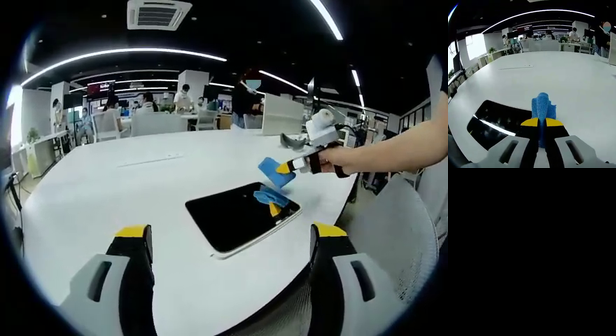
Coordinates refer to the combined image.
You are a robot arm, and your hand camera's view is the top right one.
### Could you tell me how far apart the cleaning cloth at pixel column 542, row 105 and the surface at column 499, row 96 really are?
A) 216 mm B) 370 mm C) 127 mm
A

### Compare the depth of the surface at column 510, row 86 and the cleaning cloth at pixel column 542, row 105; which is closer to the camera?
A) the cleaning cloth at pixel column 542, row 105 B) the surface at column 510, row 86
A

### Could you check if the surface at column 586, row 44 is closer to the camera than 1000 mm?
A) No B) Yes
A

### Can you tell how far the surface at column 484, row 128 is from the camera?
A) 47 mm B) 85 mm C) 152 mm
C

